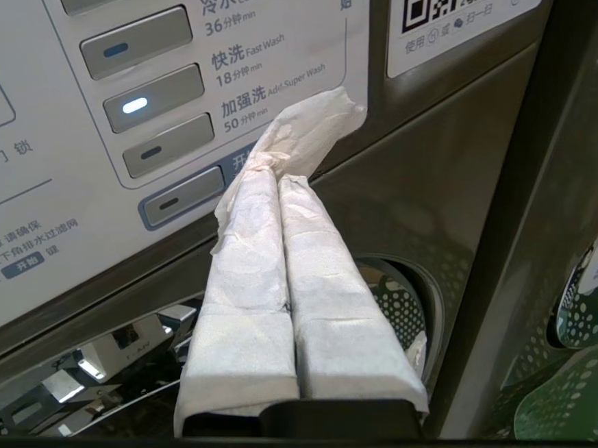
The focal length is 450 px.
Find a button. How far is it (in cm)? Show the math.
Pixel: (135, 106)
Edges: (108, 118), (201, 79)
Span in pixels = sqrt((201 - 108)^2 + (118 - 79)^2) = 101 px
Physical span: about 2.7 cm
Distance = focal length * physical span / span in pixels = 450 * 2.7 / 101 = 12.0 cm
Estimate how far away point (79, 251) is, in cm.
13.0
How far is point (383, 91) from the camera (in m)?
0.18
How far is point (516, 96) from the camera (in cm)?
25.2
